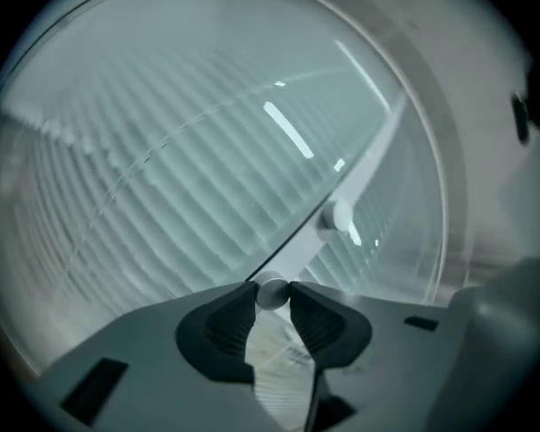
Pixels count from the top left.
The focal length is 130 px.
- Tell me the distance from the viewpoint to the small round knob at (271, 293). In cm, please. Leave out the unit.
= 9.6
- Is the point at (293, 203) in excess of 10cm from the lens? Write 1 for yes and 0 for no.
= 1
- How far off is the point at (322, 105) from whoever took this picture (cm)? Leave out the unit.
= 18.0
- Which is nearer in depth, the point at (234, 229) or the point at (298, 294)?
= point at (298, 294)
